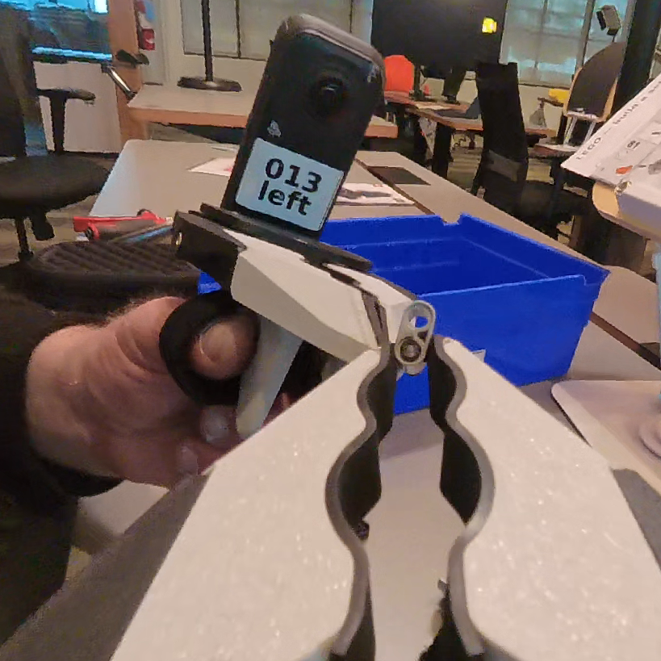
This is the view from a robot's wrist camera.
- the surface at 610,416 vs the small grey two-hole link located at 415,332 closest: The small grey two-hole link located at 415,332
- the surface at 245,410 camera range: 205 mm
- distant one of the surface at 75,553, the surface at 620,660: The surface at 75,553
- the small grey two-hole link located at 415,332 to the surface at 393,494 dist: 294 mm
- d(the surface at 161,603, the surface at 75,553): 321 mm
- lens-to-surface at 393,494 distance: 411 mm
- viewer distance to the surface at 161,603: 73 mm
